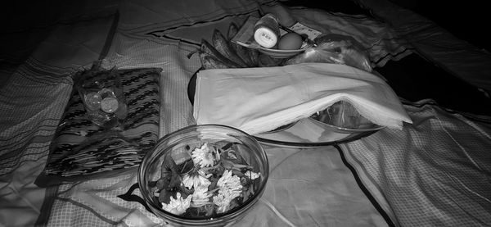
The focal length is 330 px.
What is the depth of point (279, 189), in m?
0.531
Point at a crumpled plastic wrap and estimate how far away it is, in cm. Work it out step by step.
Pixel: (334, 52)
Endpoints: (283, 61), (367, 53)
Apparent span = √((367 − 283)² + (61 − 53)²) = 84 px
Physical span ≈ 17.2 cm
Depth = focal length × physical span / apparent span = 330 × 17.2 / 84 = 67.6 cm
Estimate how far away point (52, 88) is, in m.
0.699
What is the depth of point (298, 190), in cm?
53.1
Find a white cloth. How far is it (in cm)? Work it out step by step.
Pixel: (291, 96)
Endpoints: (195, 96), (396, 96)
Apparent span = 396 − 195 = 201 px
Physical span ≈ 34.3 cm
Depth = focal length × physical span / apparent span = 330 × 34.3 / 201 = 56.3 cm
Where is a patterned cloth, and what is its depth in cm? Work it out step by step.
Pixel: (98, 142)
Endpoints: (38, 184), (160, 70)
Apparent span = √((160 − 38)² + (184 − 70)²) = 167 px
Physical span ≈ 28.2 cm
Depth = focal length × physical span / apparent span = 330 × 28.2 / 167 = 55.7 cm
